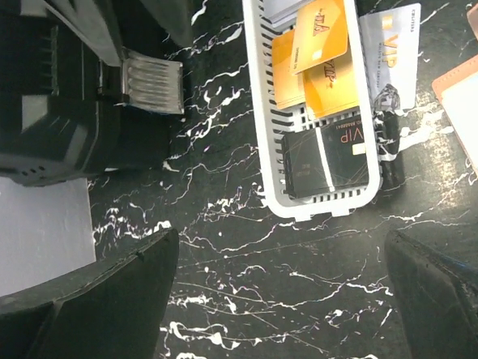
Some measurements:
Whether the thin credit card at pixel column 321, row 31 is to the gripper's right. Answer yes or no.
yes
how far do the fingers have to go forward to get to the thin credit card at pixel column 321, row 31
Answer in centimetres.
approx. 21.5 centimeters
